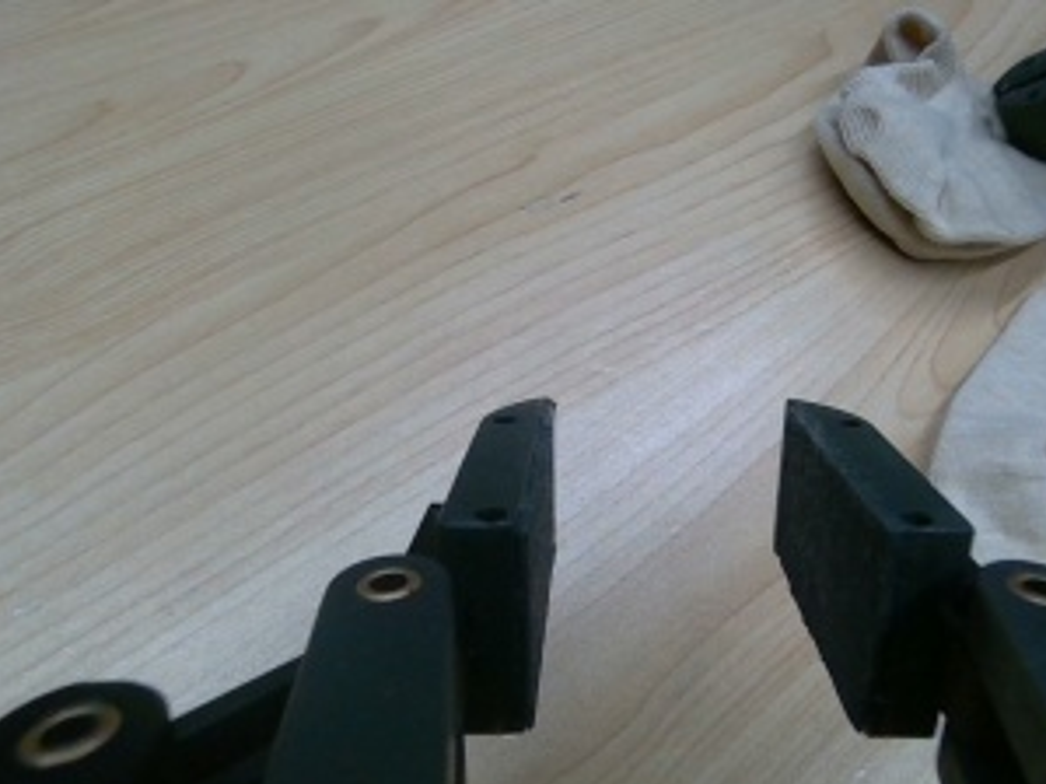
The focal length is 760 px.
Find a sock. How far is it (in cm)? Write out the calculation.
Position in the image: (963, 201)
Edges: (848, 78), (1045, 234)
Size in pixels = sqrt((1045 - 848)^2 + (234 - 78)^2) = 251 px
True size ≈ 7.2 cm
Distance from the camera = focal length * true size / size in pixels = 760 * 7.2 / 251 = 21.8 cm
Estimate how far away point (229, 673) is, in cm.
14.0
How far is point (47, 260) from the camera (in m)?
0.195
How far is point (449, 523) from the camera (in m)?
0.074
